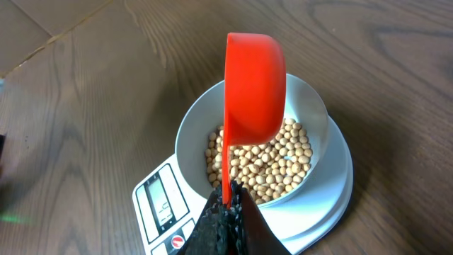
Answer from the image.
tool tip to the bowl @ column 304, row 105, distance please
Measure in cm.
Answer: 12.4
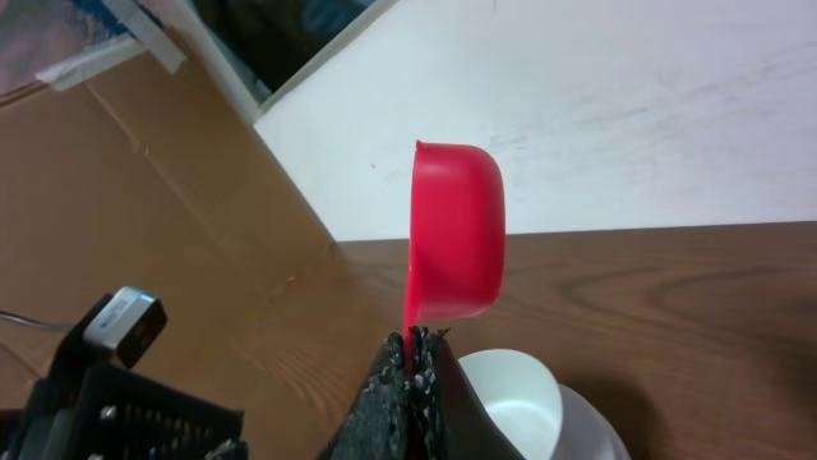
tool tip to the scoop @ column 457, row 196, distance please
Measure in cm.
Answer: 4.4
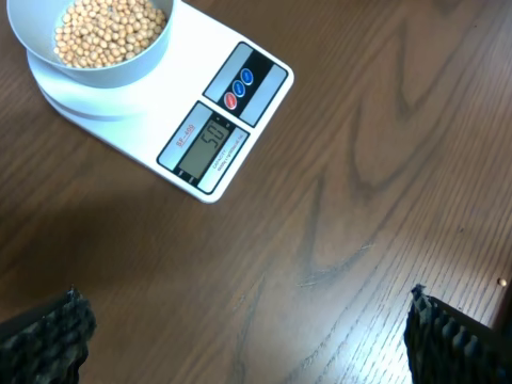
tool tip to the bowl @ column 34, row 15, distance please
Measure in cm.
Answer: 28.9
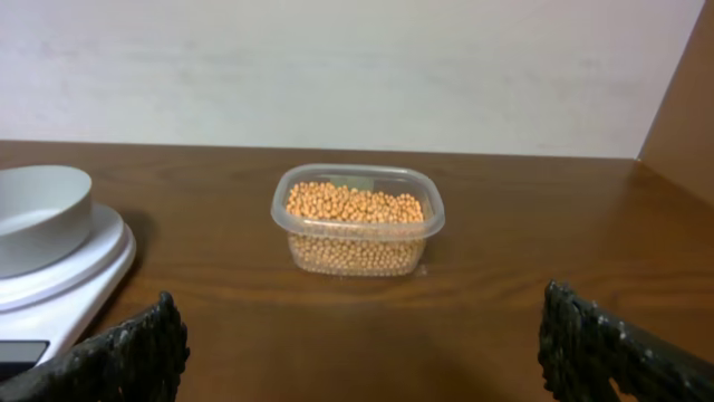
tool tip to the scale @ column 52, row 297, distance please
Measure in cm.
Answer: 30.4
